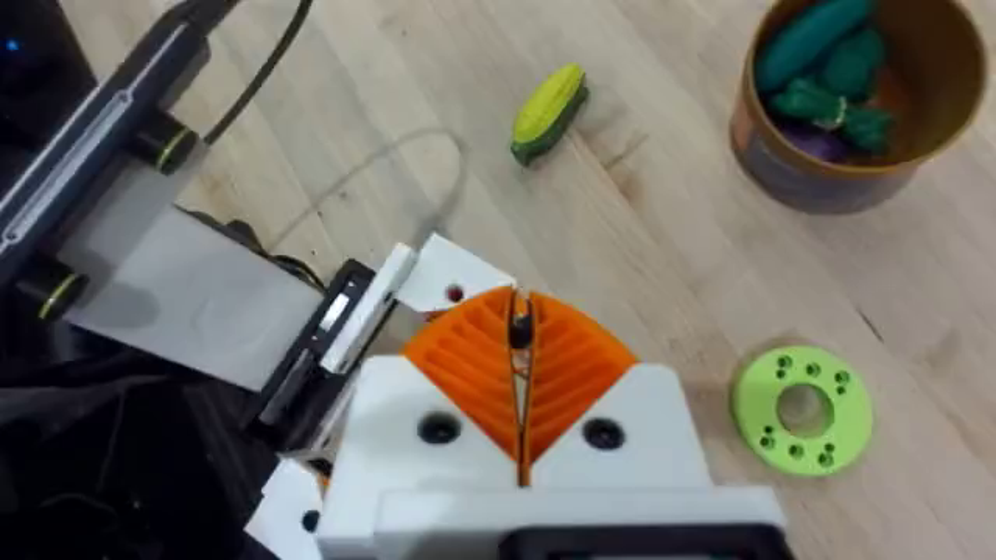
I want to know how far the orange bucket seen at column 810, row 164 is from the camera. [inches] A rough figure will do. 14 in
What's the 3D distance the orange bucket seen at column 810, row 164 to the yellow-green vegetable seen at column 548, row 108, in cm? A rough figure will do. 20 cm
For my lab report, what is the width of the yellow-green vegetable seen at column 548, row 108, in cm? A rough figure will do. 4 cm
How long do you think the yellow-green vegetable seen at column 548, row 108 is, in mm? 89 mm
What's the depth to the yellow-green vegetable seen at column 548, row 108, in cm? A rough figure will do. 46 cm
